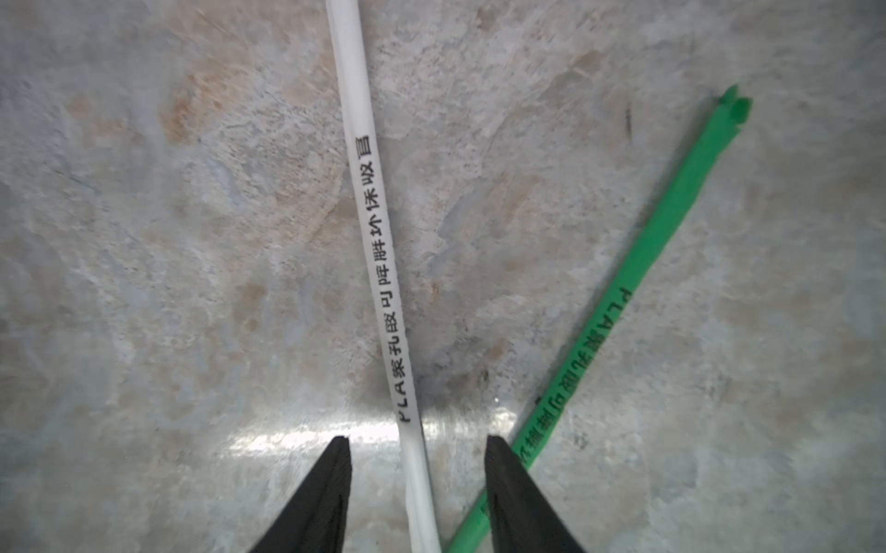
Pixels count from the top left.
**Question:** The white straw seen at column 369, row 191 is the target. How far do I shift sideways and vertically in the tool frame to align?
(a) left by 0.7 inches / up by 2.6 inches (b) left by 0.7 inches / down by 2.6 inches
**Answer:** (a) left by 0.7 inches / up by 2.6 inches

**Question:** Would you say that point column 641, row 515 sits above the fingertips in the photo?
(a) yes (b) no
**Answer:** (b) no

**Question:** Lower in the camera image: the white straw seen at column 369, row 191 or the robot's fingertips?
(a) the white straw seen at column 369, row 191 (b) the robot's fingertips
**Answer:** (b) the robot's fingertips

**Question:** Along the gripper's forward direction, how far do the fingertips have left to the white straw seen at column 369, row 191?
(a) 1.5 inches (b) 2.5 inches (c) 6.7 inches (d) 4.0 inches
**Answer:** (a) 1.5 inches

